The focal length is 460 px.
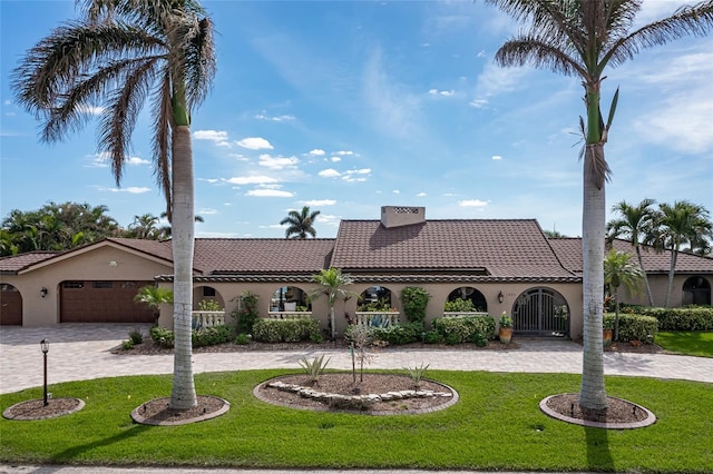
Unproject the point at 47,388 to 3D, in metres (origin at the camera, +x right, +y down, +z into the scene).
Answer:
(-7.50, 3.69, 11.07)

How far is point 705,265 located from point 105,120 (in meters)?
26.7

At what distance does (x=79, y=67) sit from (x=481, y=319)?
1486 centimetres

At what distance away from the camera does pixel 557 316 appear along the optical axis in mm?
19766

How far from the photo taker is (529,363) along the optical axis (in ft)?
47.3

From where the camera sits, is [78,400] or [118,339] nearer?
[78,400]

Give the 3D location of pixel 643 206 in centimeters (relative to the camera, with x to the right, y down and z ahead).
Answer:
(1288, -138, 2048)

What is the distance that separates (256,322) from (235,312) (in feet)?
3.55

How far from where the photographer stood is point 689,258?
23.8 meters

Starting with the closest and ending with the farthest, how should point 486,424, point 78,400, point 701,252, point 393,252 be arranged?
point 486,424 < point 78,400 < point 393,252 < point 701,252

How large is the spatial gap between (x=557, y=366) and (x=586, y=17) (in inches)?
385

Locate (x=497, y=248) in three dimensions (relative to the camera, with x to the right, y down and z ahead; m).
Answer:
(6.94, 0.58, 22.48)

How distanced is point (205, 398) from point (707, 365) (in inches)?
591

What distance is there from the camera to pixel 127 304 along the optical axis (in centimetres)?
2302

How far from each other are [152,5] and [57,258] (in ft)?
58.6

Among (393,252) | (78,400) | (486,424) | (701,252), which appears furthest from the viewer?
(701,252)

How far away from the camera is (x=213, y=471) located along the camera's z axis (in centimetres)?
712

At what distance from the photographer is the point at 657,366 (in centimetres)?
1412

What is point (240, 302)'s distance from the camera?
18.2 m

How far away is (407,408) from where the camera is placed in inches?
380

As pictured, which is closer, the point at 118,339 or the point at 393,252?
the point at 118,339

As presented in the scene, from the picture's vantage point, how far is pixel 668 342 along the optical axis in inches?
690

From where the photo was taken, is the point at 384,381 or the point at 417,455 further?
the point at 384,381
